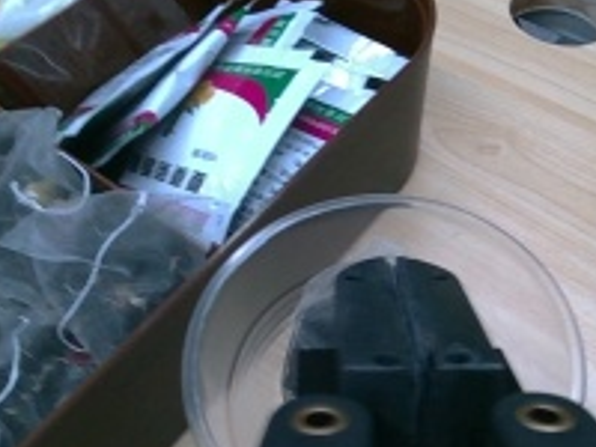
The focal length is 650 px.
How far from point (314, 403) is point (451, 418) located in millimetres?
18

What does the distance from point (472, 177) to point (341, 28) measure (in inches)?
3.02

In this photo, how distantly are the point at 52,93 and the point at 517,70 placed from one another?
0.639 ft

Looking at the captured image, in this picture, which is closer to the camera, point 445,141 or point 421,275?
point 421,275

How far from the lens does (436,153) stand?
26.3 centimetres

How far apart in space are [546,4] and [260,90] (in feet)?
0.59

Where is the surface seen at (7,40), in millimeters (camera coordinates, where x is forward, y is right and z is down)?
(251, -107, -68)

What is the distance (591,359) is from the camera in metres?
0.21

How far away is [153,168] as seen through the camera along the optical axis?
0.22 meters

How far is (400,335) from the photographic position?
0.291ft

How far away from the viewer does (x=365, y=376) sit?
80 mm

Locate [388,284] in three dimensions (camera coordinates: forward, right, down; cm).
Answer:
(11.4, 1.6, 1.1)

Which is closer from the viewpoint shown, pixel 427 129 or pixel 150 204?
pixel 150 204

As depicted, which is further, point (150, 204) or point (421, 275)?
point (150, 204)

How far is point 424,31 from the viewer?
0.22 metres

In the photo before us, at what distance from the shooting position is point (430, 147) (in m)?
0.27

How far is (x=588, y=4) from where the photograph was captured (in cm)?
31.3

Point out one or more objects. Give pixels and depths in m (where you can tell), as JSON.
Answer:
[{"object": "tray wall", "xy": [156, 415], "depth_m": 0.177}, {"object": "cup", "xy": [376, 207]}]
